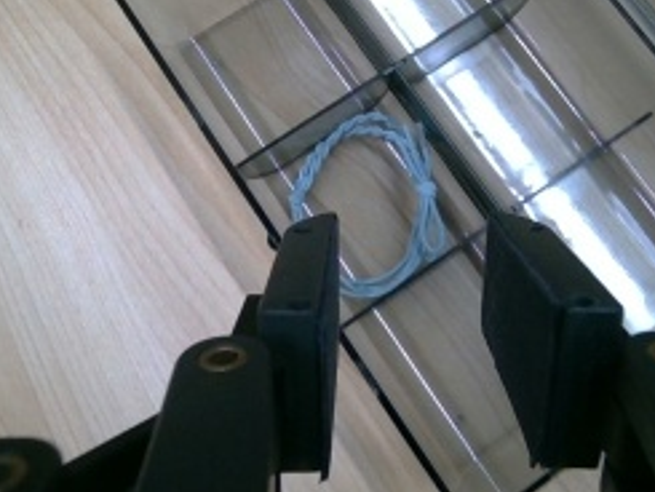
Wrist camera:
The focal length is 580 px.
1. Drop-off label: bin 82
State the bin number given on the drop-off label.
Bin 82
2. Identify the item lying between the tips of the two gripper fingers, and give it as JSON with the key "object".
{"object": "coil of light blue cord"}
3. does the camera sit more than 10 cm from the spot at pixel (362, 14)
Yes
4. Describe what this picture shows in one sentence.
A black two-fingered gripper is positioned over a clear divided organizer holding a looped light blue cord, on a light wood-grain surface.
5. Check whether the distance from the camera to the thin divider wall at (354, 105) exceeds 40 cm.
No
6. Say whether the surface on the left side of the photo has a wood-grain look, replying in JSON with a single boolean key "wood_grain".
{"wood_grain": true}
